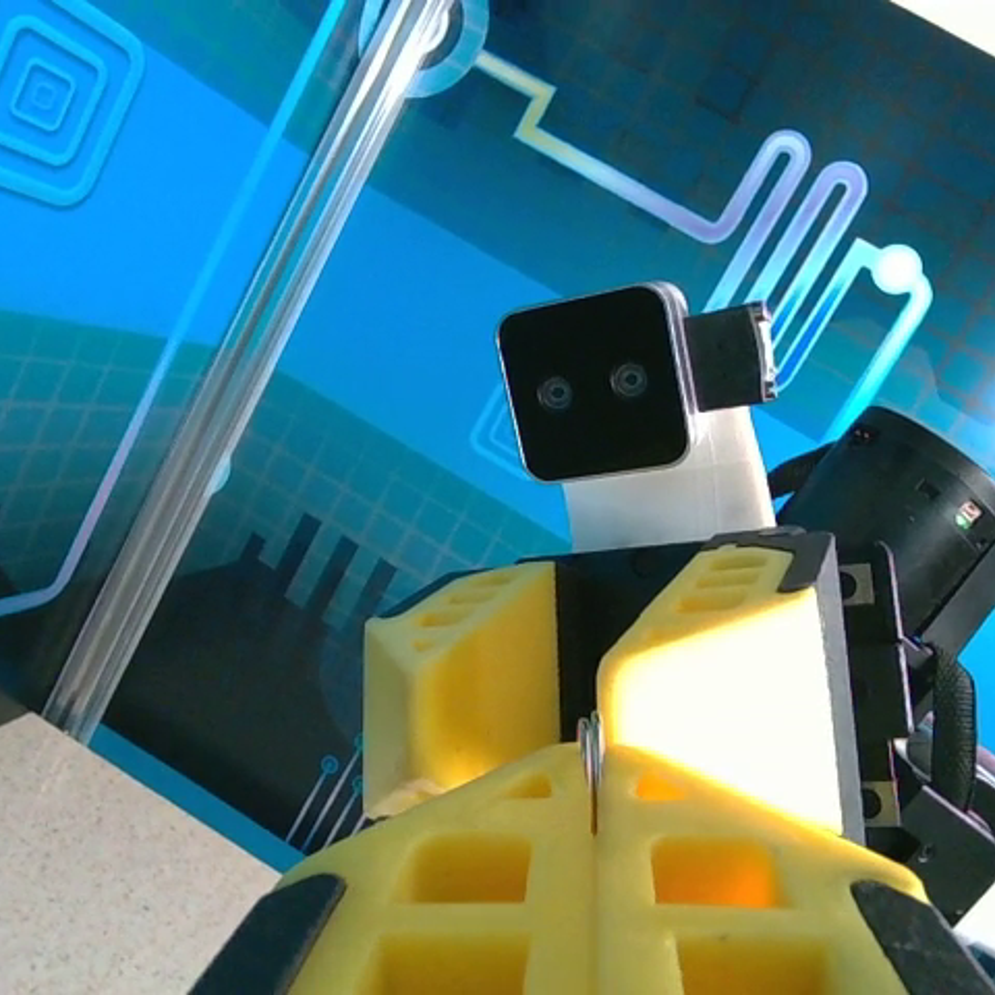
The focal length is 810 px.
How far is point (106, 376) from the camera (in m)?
0.62
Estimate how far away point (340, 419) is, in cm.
75.3
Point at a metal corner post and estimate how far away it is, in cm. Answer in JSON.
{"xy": [291, 264], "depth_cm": 71.7}
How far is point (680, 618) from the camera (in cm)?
11.6
